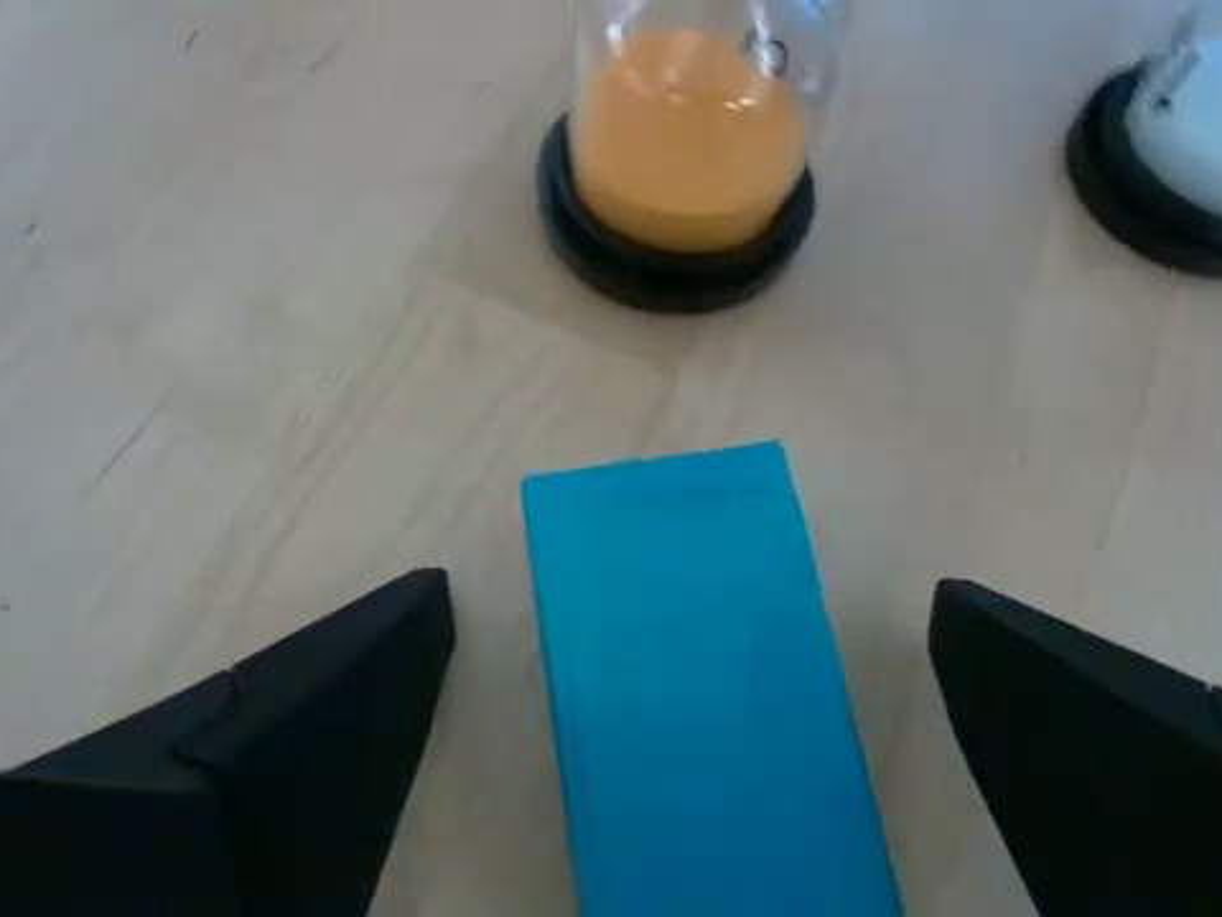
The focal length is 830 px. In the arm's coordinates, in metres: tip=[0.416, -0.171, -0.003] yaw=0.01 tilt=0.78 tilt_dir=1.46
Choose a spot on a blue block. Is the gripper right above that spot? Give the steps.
Blue block: at (716, 793)
Going straight down, the gripper lands at: (684, 610)
Gap right in the picture ≈ -0.001 m
Gap up in the picture ≈ -0.024 m
Picture right, in the arm's axes = (cos(yaw), sin(yaw)) = (cos(0.01), sin(0.01)) = (1.000, 0.010)
Picture up, in the arm's axes = (-sin(yaw), cos(yaw)) = (-0.010, 1.000)
Move = gap right × picture right + gap up × picture up = -0.001 × (1.000, 0.010) + (-0.024) × (-0.010, 1.000) = (-0.001, -0.024) m
Target = tip + move = (0.416, -0.171) + (-0.001, -0.024) = (0.415, -0.195) m
Distance to move = √((-0.001)² + (-0.024)²) = 0.024 m
Lined up (within 0.02 m)? 0.024 ≥ 0.02, so no
